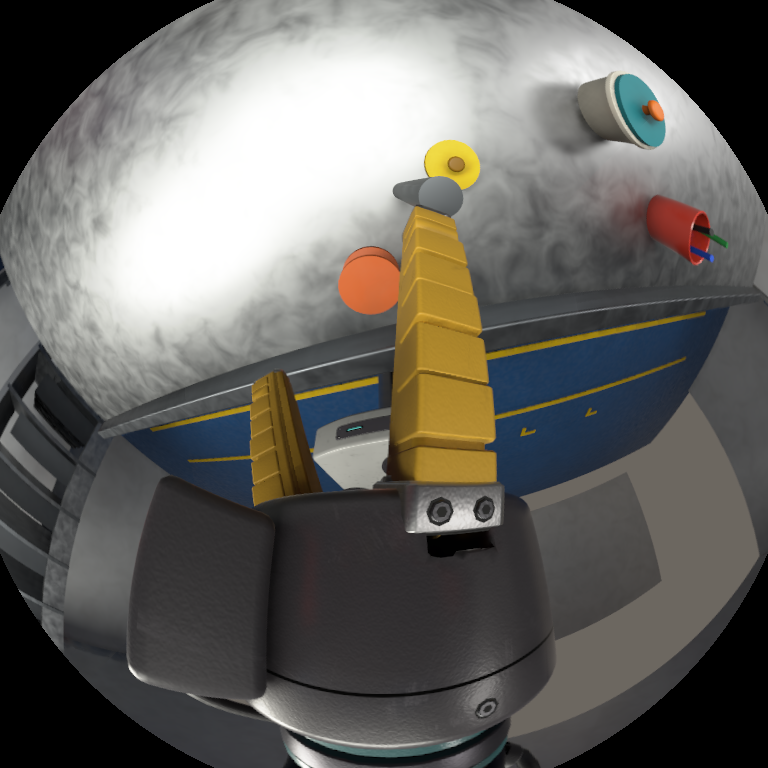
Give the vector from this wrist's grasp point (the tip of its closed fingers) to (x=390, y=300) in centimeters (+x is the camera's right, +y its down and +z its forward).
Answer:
(0.9, -7.2, 12.5)

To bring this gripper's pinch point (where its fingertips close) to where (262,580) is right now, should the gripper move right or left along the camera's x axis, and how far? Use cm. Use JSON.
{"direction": "left", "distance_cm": 1.7}

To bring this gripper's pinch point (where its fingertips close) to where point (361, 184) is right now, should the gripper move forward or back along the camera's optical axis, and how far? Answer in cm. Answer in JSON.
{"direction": "forward", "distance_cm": 6.9}

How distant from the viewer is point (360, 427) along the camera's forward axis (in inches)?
18.47

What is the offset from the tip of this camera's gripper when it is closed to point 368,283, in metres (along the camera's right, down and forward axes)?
(-0.014, -0.086, 0.110)

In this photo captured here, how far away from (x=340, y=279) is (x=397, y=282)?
0.060m

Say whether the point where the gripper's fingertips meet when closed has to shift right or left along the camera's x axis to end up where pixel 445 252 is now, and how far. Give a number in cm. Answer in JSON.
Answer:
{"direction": "right", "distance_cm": 2.0}

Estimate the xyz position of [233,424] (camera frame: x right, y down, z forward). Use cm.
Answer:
(-130.0, 35.0, 190.2)

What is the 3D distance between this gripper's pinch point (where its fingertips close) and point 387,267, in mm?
139

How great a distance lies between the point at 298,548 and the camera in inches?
1.34

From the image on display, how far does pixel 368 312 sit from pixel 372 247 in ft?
0.250

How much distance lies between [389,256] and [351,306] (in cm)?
7.4

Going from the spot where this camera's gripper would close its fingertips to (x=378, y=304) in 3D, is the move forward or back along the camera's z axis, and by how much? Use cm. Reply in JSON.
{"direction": "forward", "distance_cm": 12.8}

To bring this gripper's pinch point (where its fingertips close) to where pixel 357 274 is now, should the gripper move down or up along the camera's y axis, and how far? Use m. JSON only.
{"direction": "up", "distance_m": 0.093}

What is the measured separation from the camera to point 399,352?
6.2cm

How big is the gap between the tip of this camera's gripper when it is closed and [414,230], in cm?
7.8

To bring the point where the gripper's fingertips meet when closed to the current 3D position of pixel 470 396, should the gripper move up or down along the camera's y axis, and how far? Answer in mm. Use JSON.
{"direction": "down", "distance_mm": 21}

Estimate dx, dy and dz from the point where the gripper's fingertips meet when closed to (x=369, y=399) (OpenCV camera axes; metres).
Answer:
(-0.097, 0.124, 1.577)

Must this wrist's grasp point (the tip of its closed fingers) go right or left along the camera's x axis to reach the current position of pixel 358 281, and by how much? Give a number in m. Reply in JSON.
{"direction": "left", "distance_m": 0.025}

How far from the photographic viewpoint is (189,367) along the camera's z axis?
0.370m
